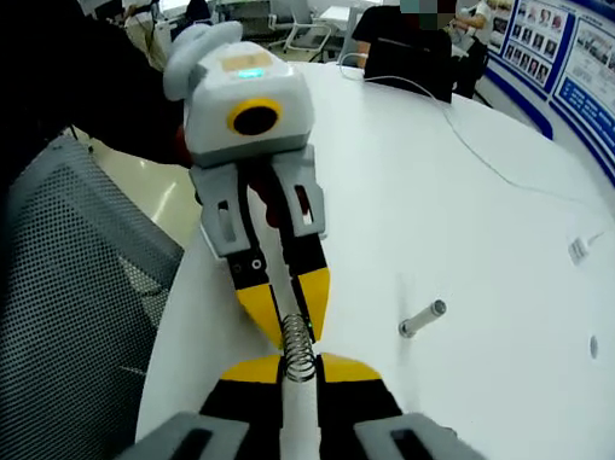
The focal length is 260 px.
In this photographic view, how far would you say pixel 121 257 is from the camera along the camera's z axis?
180 millimetres

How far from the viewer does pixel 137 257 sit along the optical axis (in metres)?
0.195

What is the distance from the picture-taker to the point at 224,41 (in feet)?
0.359

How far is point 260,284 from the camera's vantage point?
0.147m

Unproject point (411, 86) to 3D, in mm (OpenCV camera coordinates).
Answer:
(249, -344, 502)

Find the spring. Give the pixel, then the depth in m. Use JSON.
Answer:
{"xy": [297, 344], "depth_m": 0.128}

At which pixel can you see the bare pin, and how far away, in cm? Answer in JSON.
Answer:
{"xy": [422, 318], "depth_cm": 16.8}

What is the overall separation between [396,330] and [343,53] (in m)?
1.331

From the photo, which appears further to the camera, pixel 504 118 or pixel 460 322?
pixel 504 118

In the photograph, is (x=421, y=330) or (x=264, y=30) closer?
(x=421, y=330)

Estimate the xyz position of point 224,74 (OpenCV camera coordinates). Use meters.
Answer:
(-0.039, -0.074, 0.099)

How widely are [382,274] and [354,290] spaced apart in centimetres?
3.3

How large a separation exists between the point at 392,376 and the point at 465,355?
8.0 centimetres

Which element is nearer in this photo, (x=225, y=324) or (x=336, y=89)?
(x=225, y=324)

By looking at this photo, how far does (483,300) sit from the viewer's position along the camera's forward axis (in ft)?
0.713

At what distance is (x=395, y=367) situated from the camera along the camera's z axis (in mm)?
180

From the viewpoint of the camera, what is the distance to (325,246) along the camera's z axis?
0.806 ft

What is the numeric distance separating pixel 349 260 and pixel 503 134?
22.36 inches

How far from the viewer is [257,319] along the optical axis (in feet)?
0.474
